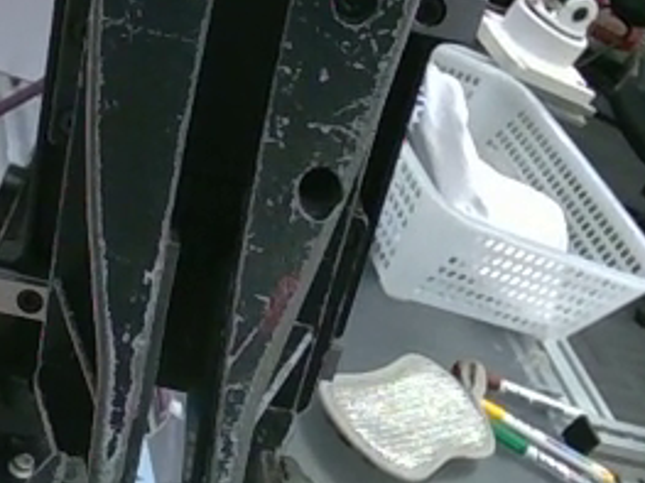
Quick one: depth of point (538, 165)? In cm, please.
around 106 centimeters

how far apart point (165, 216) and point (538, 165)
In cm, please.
around 91 centimeters

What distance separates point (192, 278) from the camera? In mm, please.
around 184 millimeters

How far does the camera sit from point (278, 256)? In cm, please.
around 18 centimeters

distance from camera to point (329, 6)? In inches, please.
around 7 inches

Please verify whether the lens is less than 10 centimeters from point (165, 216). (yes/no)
no

